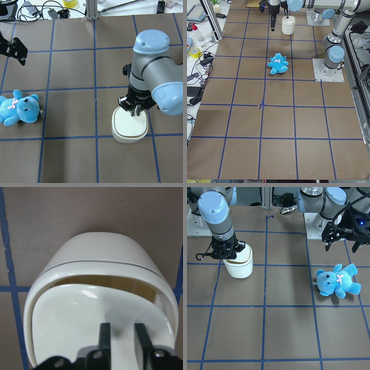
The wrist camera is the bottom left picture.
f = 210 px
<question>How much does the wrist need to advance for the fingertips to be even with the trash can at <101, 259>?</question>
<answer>0.6 in</answer>
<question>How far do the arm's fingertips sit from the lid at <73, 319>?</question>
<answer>1.5 in</answer>
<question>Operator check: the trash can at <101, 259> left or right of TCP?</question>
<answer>Left</answer>
